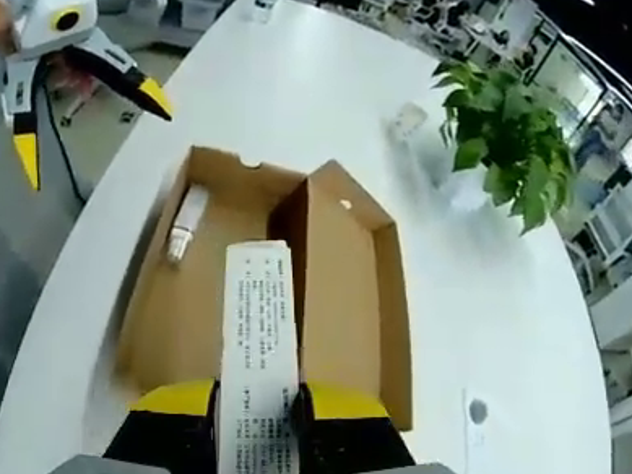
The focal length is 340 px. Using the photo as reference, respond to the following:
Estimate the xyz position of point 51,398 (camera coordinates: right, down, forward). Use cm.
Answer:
(-25.0, 16.7, 23.6)

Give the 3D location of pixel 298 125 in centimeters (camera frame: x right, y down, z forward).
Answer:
(-3.1, -21.9, 65.7)

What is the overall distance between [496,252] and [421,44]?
5.145 m

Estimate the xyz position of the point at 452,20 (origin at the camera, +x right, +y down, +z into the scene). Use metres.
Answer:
(2.550, -3.653, 4.791)

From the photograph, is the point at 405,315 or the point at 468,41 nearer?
the point at 405,315

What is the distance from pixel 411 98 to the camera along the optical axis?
1.019 meters

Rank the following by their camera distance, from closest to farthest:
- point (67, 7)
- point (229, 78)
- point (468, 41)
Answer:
point (67, 7) < point (229, 78) < point (468, 41)

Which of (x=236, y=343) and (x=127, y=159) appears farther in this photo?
(x=127, y=159)

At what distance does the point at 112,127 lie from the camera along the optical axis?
1.457 meters

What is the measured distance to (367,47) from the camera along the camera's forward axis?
1203mm

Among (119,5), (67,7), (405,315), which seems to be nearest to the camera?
(67,7)

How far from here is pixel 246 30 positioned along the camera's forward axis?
901 millimetres

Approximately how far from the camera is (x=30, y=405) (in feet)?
0.722

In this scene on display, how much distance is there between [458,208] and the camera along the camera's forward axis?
0.715 m

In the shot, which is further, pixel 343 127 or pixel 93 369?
pixel 343 127

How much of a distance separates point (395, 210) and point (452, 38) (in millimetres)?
5821

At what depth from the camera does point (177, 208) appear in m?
0.407

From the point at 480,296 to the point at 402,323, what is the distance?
25.6cm

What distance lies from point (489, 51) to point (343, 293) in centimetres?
629.8

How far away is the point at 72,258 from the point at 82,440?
0.211m

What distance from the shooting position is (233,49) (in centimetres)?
78.2

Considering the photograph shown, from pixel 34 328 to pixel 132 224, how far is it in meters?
0.182

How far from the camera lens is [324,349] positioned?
31.9 centimetres
